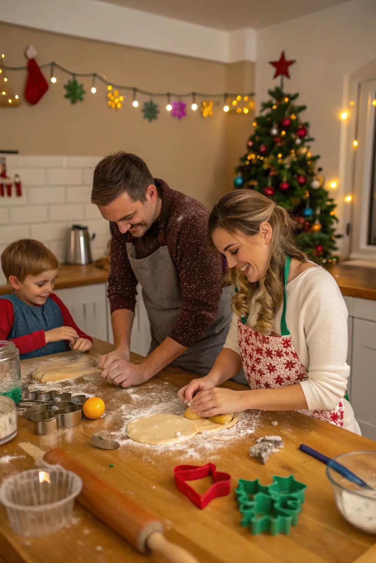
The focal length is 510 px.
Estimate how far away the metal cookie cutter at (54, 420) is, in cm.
132.8
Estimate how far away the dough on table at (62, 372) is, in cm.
170.1
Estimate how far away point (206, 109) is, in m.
4.305
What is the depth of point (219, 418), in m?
1.307
